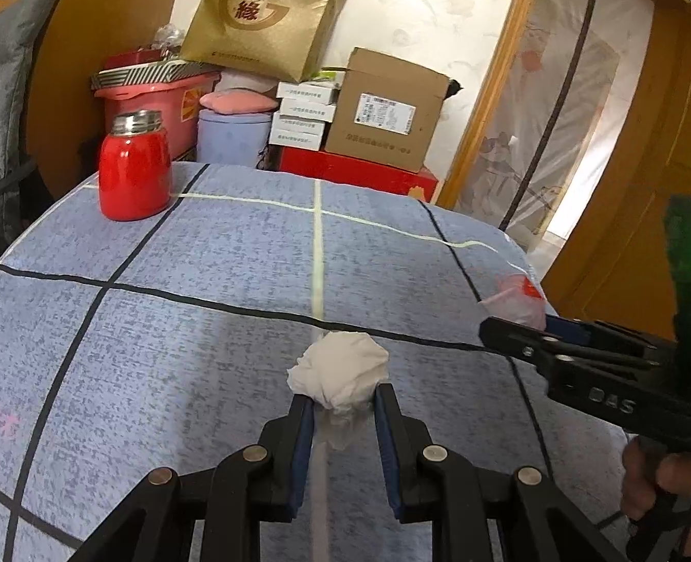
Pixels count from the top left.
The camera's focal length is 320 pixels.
- Need depth of pixel (598,226) from the camera. Tell me briefly.
- Somewhere near 106.7 centimetres.
- Need depth of the crumpled white tissue ball near (339,370) from the camera. Tell me briefly.
- Somewhere near 11.0 centimetres.
- Need depth of the blue checked cloth near (196,269) from the camera. Tell me briefly.
- Somewhere near 21.8 centimetres.
